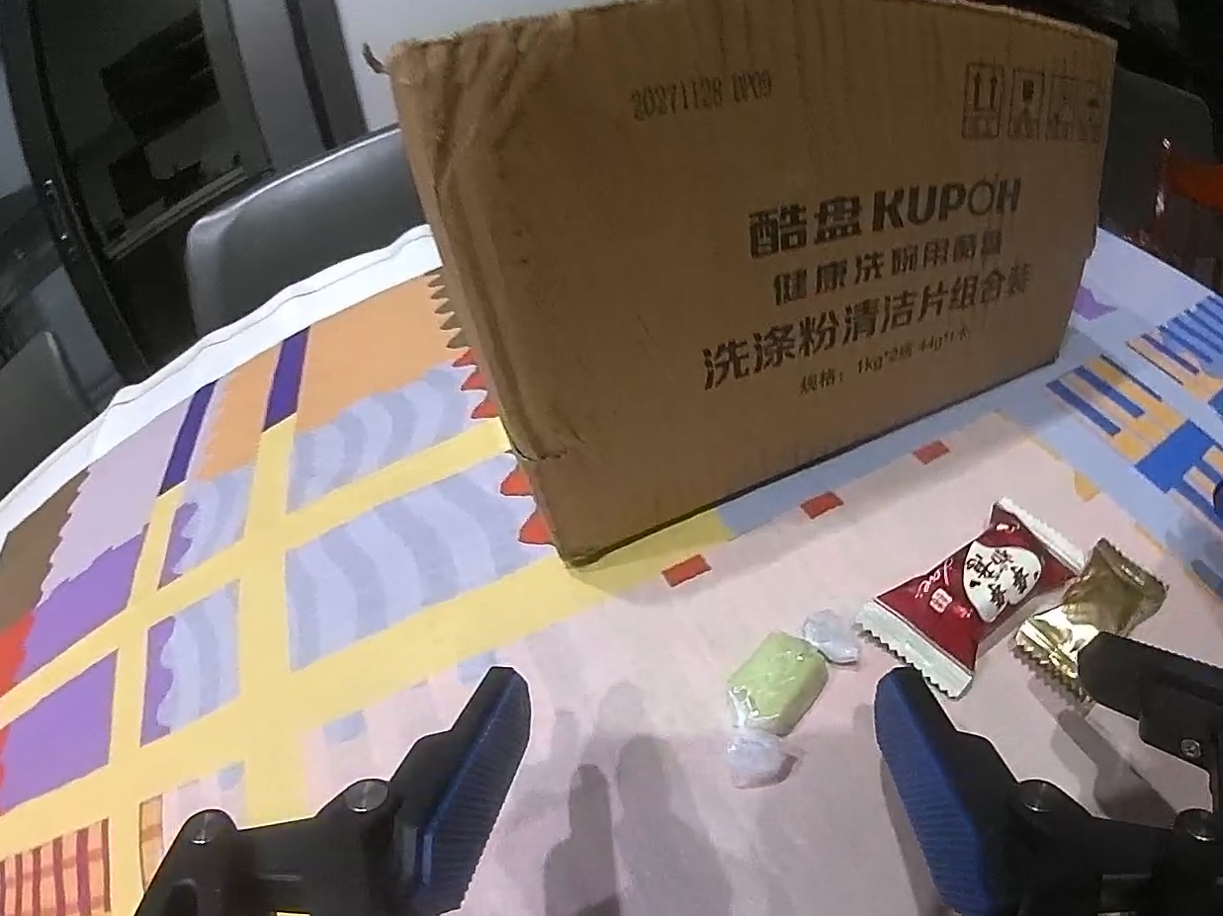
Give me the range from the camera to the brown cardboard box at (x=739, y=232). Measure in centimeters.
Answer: approx. 13.1cm
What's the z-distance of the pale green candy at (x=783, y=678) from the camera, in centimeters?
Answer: approx. 14.5cm
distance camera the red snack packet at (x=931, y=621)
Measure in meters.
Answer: approx. 0.148m
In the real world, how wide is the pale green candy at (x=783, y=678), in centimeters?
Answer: approx. 2.7cm
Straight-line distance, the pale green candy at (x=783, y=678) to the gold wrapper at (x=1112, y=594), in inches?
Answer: approx. 3.9in
